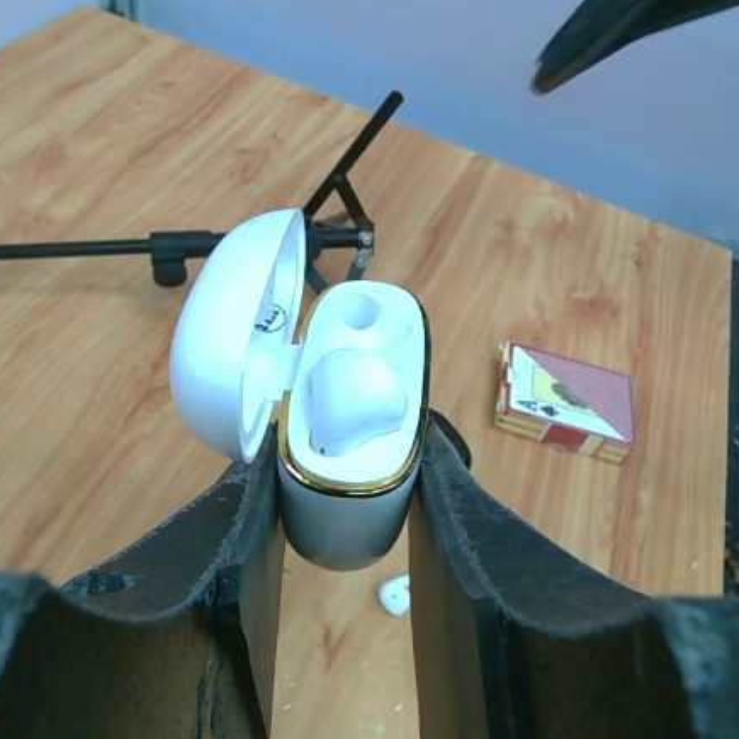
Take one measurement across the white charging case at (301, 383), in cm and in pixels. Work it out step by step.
Physical size ~ 4.2 cm
Opposite edges: (187, 299), (416, 469)
Apparent size = sqrt((416 - 187)**2 + (469 - 299)**2) = 285 px
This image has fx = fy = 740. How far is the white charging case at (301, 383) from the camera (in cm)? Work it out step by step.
Distance from the camera = focal length * physical size / apparent size = 740 * 4.2 / 285 = 10.9 cm
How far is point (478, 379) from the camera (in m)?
0.517
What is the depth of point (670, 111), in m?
0.686
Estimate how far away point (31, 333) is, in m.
0.469
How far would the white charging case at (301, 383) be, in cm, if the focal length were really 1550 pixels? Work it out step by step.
Distance from the camera = focal length * physical size / apparent size = 1550 * 4.2 / 285 = 22.8 cm
